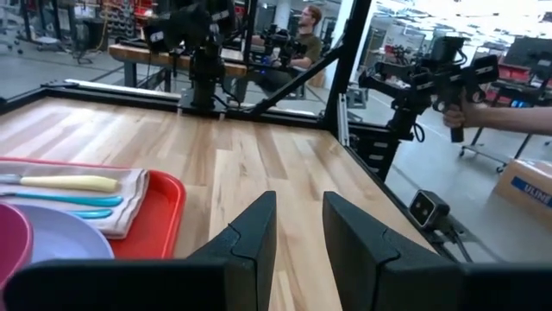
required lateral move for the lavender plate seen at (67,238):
left
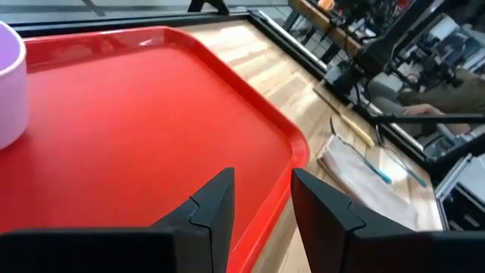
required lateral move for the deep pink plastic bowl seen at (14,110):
left
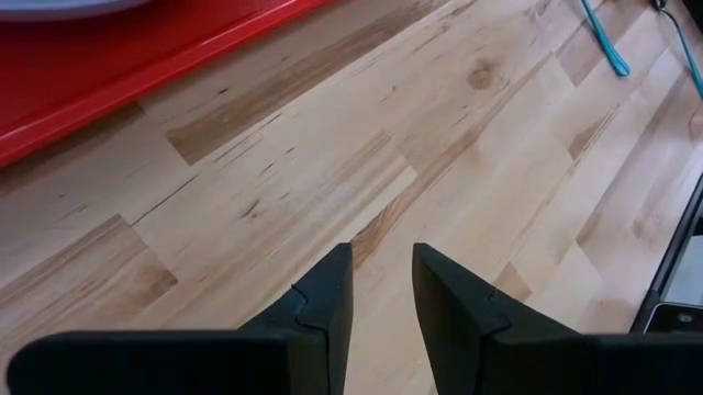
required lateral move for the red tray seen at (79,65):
left
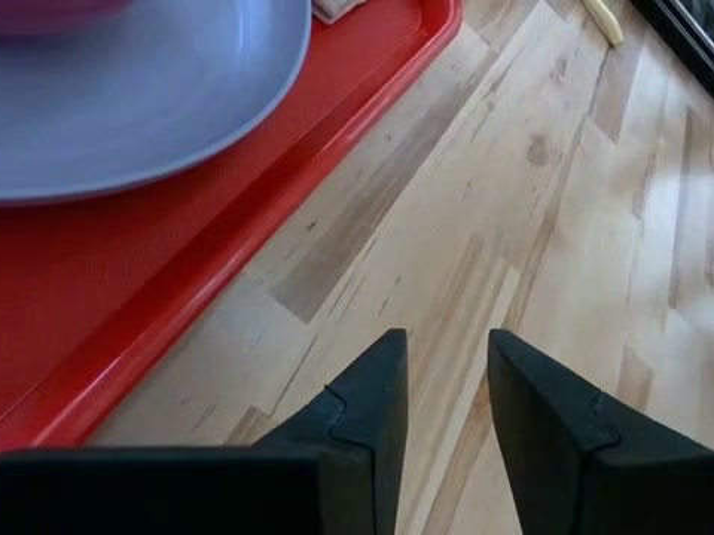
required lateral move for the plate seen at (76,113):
left
